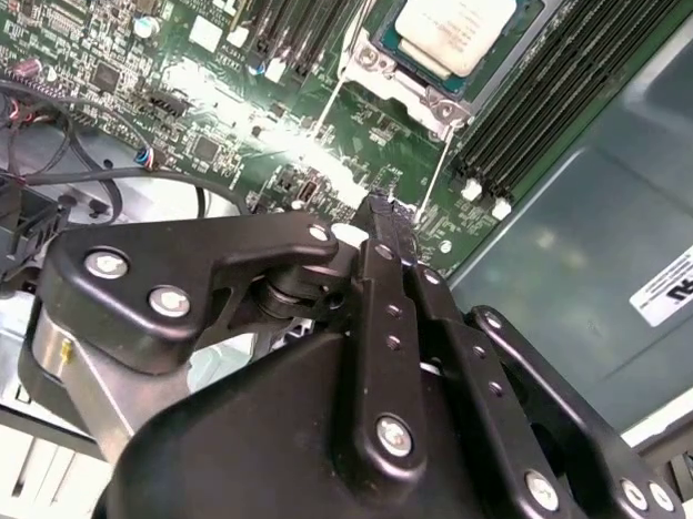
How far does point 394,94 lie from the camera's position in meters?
0.211

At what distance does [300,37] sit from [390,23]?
42mm

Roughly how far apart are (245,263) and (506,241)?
0.618 feet

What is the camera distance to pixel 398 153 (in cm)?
23.7

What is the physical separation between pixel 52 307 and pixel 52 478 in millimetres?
519

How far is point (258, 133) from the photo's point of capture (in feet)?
0.765

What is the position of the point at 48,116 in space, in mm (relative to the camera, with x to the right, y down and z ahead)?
(-157, -75, 228)

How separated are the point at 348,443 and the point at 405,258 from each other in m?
0.077

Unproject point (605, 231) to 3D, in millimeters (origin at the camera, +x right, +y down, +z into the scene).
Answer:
(109, -12, 184)

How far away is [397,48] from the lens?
205mm

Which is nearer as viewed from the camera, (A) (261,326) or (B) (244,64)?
(A) (261,326)

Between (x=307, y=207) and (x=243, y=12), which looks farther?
(x=307, y=207)

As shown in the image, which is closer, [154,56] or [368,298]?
[368,298]

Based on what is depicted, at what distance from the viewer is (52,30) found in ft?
0.687

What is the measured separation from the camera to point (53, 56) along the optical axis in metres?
0.216

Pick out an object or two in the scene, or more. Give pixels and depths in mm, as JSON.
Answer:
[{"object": "case-wall sticker", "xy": [671, 282], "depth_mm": 147}]

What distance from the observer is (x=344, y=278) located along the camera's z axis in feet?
0.373

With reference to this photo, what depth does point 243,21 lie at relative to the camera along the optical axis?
0.621ft
